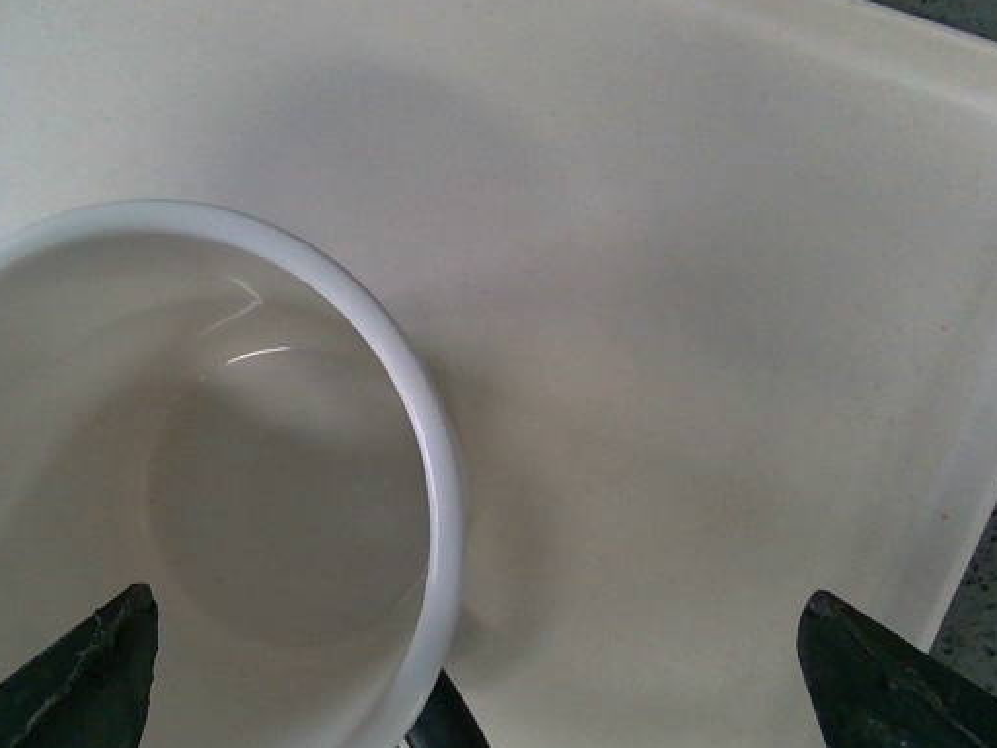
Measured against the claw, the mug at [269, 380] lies left.
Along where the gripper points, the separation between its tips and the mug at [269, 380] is 10.4 cm.
